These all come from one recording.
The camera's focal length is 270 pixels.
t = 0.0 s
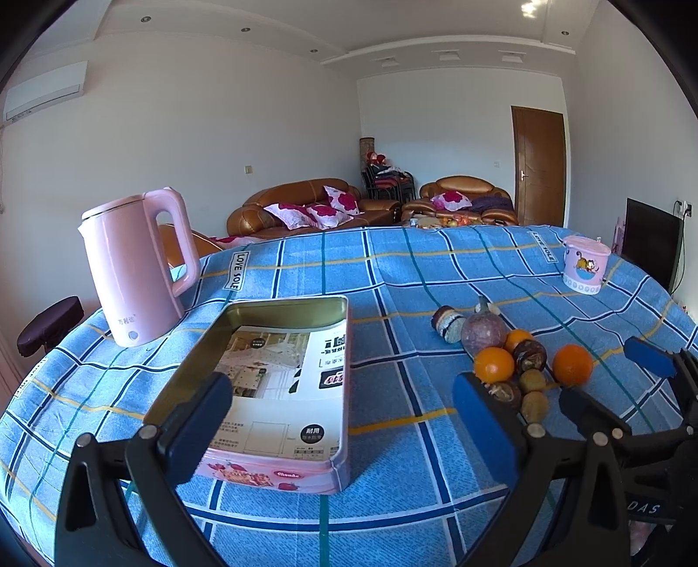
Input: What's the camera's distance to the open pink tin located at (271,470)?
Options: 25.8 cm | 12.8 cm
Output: 12.8 cm
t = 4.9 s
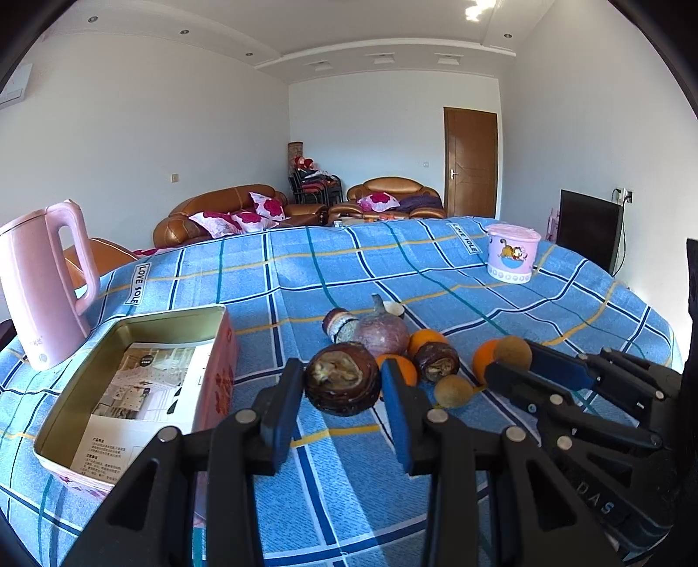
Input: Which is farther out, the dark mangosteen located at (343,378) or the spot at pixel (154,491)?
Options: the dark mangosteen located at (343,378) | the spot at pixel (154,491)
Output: the dark mangosteen located at (343,378)
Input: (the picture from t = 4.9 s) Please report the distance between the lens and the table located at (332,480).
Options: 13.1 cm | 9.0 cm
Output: 13.1 cm
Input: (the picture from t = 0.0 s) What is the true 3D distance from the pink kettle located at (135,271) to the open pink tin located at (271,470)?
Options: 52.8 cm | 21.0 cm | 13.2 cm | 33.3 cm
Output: 33.3 cm
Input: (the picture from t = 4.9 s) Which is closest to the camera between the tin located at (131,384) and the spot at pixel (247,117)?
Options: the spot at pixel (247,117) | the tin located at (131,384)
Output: the tin located at (131,384)
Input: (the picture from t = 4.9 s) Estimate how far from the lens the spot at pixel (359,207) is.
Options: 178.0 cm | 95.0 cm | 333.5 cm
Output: 333.5 cm
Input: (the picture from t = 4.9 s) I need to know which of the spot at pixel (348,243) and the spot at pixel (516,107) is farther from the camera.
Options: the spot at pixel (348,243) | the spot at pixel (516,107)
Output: the spot at pixel (516,107)
